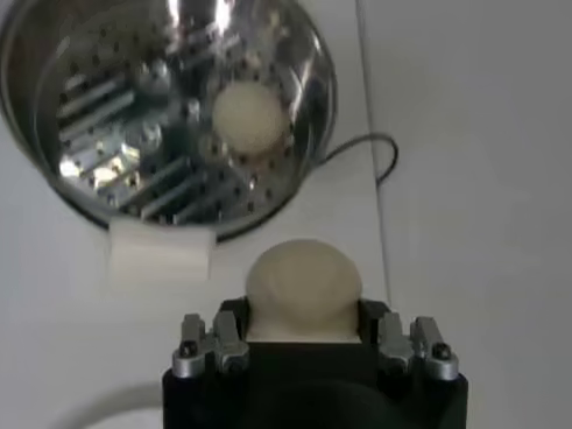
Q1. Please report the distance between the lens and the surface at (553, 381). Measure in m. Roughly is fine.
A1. 0.58

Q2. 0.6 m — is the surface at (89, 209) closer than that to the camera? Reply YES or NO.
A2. YES

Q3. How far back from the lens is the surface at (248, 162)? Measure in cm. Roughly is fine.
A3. 41

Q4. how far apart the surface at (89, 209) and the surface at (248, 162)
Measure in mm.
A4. 161

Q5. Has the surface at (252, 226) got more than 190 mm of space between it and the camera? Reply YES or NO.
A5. YES

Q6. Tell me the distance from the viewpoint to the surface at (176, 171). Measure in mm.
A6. 390

